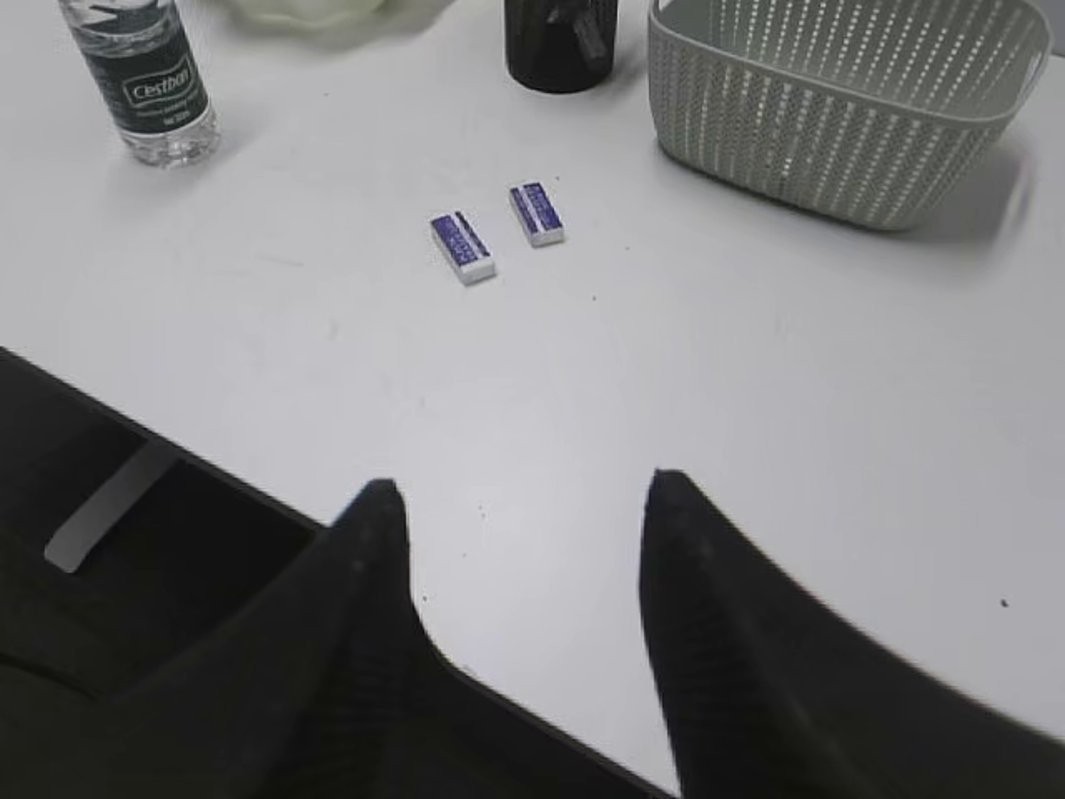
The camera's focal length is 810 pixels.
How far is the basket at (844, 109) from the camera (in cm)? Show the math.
Actual size ~ 19.1 cm
Opposite edges: (653, 114), (1015, 114)
Size in pixels = 1015 - 653 = 362 px
Distance = focal length * actual size / size in pixels = 810 * 19.1 / 362 = 42.7 cm
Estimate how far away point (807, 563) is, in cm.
35.2
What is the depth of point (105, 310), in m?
0.445
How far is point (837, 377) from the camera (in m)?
0.413
